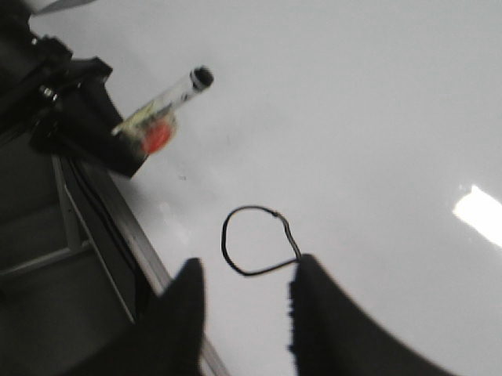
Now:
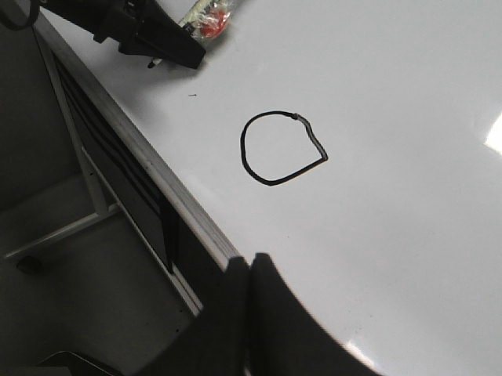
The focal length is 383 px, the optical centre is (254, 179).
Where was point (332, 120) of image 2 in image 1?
[308, 222]
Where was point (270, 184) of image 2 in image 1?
[246, 275]
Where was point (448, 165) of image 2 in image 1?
[408, 283]
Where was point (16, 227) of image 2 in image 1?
out of view
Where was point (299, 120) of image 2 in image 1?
[278, 218]
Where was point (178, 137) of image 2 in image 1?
[163, 215]
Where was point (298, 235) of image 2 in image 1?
[267, 331]
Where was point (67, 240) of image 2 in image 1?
[34, 272]
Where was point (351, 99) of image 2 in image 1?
[327, 205]
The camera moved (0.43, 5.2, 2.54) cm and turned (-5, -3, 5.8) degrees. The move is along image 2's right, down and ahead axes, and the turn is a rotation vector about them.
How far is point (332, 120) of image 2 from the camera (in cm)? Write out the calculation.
Same point in image 1: (308, 222)
Lens distortion: small
With the camera's turn undone = (308, 222) rotated by (5, 3, -5.8) degrees = (331, 182)
Shift in y = 182 - 120 = 62 px
Pixels from centre = 182 - 179 = 3 px
Depth = (focal length * move down - pixels from centre * move ahead) / shift = (383 * 5.2 - 3 * 2.54) / 62 = (1991.6 - 7.62) / 62 = 1983.98 / 62 = 32.0 cm
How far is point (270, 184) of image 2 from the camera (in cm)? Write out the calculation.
Same point in image 1: (246, 275)
Lens distortion: small
With the camera's turn undone = (246, 275) rotated by (5, 3, -5.8) degrees = (274, 240)
Shift in y = 240 - 184 = 56 px
Pixels from centre = 240 - 179 = 61 px
Depth = (focal length * move down - pixels from centre * move ahead) / shift = (383 * 5.2 - 61 * 2.54) / 56 = (1991.6 - 154.94) / 56 = 1836.66 / 56 = 32.8 cm
